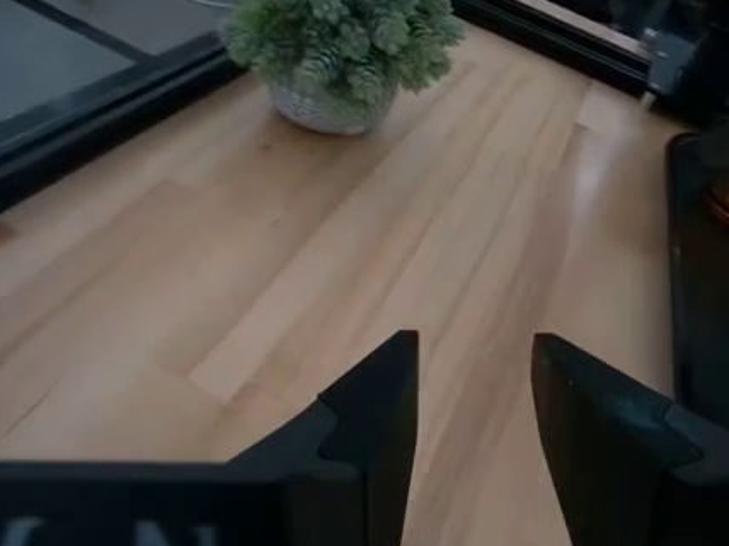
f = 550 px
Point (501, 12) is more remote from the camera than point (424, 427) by 34.4 cm.
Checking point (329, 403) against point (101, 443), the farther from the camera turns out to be point (101, 443).
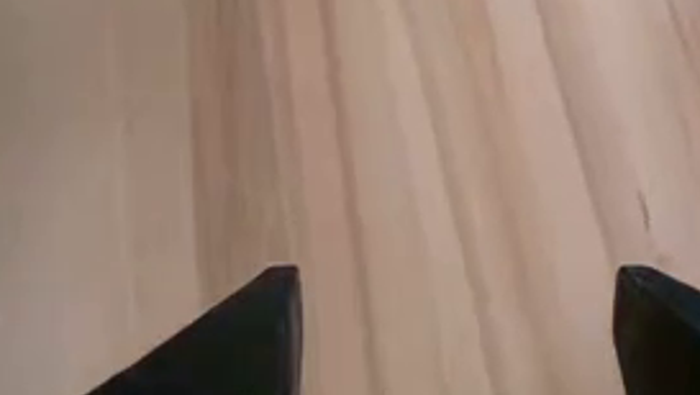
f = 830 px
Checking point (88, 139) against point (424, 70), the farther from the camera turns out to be point (424, 70).
